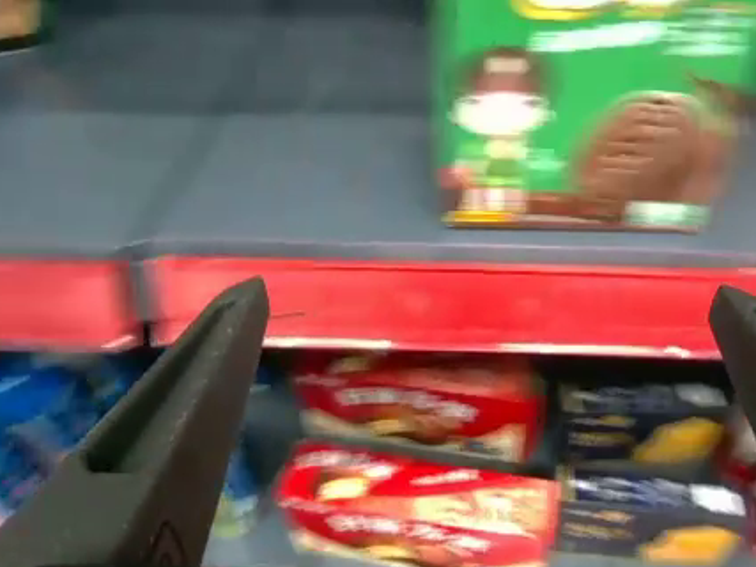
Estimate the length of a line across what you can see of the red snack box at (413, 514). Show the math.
True span ≈ 23.6 cm
Edge pixels: (277, 491), (552, 538)
Span in the image = √((552 − 277)² + (538 − 491)²) = 279 px
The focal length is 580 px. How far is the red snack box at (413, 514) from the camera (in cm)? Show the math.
Depth = focal length × true span / span in the image = 580 × 23.6 / 279 = 49.1 cm
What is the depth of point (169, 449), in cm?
7.9
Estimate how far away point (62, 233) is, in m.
0.269
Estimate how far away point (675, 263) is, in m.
0.247
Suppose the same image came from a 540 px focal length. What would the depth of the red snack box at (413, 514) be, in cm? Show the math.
Depth = focal length × true span / span in the image = 540 × 23.6 / 279 = 45.7 cm
